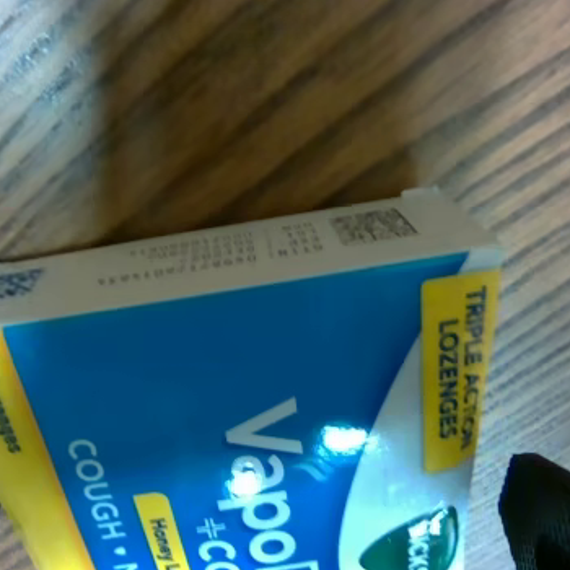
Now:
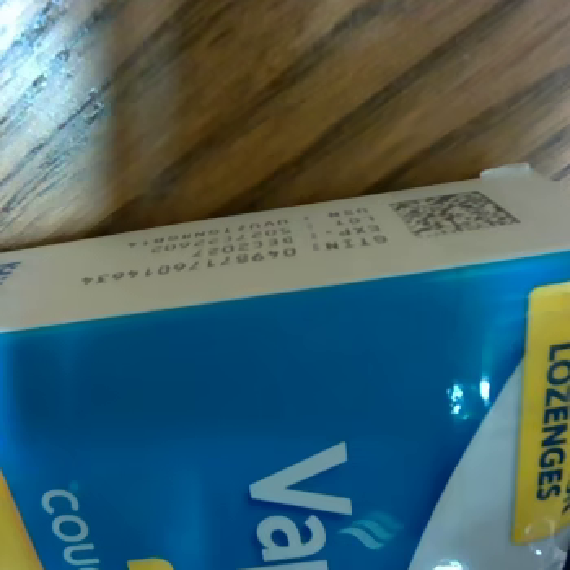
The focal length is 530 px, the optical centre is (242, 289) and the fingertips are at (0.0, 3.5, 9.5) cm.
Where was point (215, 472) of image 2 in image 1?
[196, 419]
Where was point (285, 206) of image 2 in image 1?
[251, 220]
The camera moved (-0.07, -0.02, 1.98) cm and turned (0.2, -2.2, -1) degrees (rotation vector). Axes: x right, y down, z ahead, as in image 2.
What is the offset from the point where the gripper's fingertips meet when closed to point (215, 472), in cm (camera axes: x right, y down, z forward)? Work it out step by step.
Match in image 1: (196, 419)
Lens distortion: small
Without the rotation = (196, 419) rotated by (-0.2, 2.2, 1) degrees = (214, 420)
Disparity in y = 420 − 472 = -52 px
Pixels from centre = 420 − 289 = 131 px
Depth = (focal length × move down − pixels from centre × move ahead) ÷ disparity = (530 × (-0.02) − 131 × 1.98) ÷ (-52) = (-10.6 − 259.38) ÷ (-52) = -269.98 ÷ (-52) = 5.2 cm
Right of the camera = (x − centre x) × depth ÷ focal length = (215 − 242) × 5.2 ÷ 530 = -0.3 cm
Down from the camera = (y − centre y) × depth ÷ focal length = (472 − 289) × 5.2 ÷ 530 = 1.8 cm
From the fingertips = (right, down, depth) − fingertips = (-0.3, 1.8, 5.2) − (0.0, 3.5, 9.5) = (-0.3, -1.7, -4.3) cm
Between the fingers? no
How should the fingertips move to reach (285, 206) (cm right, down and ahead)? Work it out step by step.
Match in image 1: (251, 220)
Lens distortion: small
Without the rotation = (251, 220) rotated by (-0.2, 2.2, 1) degrees = (273, 222)
Disparity in y = 222 − 206 = 16 px
Pixels from centre = 222 − 289 = -67 px
Depth = (focal length × move down − pixels from centre × move ahead) ÷ disparity = (530 × (-0.02) − (-67) × 1.98) ÷ 16 = (-10.6 − (-132.66)) ÷ 16 = 122.06 ÷ 16 = 7.6 cm
Right of the camera = (x − centre x) × depth ÷ focal length = (285 − 242) × 7.6 ÷ 530 = 0.6 cm
Down from the camera = (y − centre y) × depth ÷ focal length = (206 − 289) × 7.6 ÷ 530 = -1.2 cm
From the fingertips = (right, down, depth) − fingertips = (0.6, -1.2, 7.6) − (0.0, 3.5, 9.5) = (0.6, -4.7, -1.9) cm
Between the fingers? no
